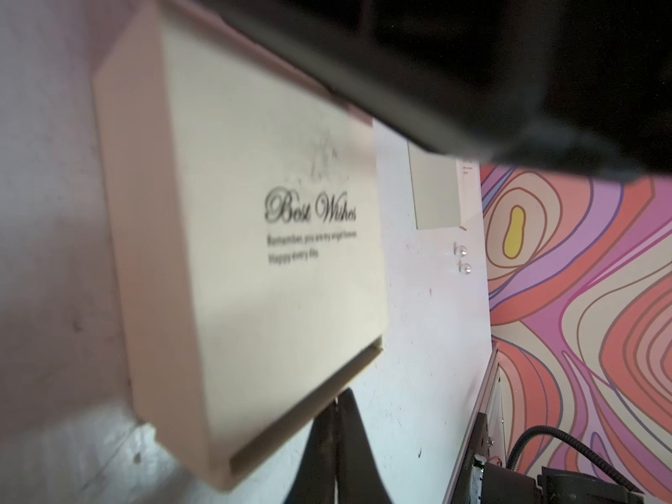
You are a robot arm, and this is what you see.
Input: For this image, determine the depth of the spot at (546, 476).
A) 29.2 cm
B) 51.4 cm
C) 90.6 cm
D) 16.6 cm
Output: A)
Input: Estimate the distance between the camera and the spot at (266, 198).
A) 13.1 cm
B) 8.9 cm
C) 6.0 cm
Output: C)
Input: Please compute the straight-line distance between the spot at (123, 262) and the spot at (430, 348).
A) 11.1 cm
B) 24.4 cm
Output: B)
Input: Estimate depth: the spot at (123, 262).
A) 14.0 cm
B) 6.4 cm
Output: B)
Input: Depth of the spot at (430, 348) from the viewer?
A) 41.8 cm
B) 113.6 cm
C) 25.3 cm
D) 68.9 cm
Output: C)
